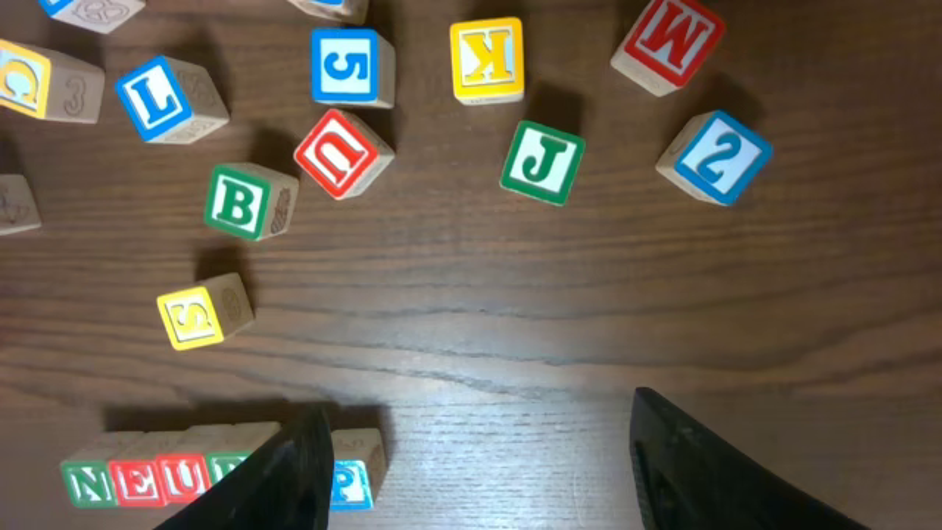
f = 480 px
What move in the plane at right angles to the fingers makes the tool tip face the yellow block near (24,65) head-on?
Answer: 20.9 centimeters to the left; 6.3 centimeters up
Aligning with the yellow-faced cube near (486,39). Lateral correction? Vertical correction?
Answer: 0.7 centimeters to the right; 7.4 centimeters up
How far must I push the gripper forward so the fingertips line up with the yellow-faced cube near (486,39)?
Answer: 14.7 centimeters
